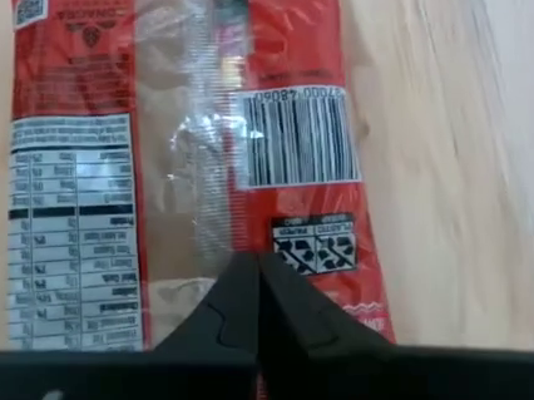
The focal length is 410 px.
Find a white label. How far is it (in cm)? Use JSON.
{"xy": [73, 304], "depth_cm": 9.6}
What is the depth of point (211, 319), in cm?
6.8
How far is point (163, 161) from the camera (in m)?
0.104
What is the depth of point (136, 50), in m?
0.107
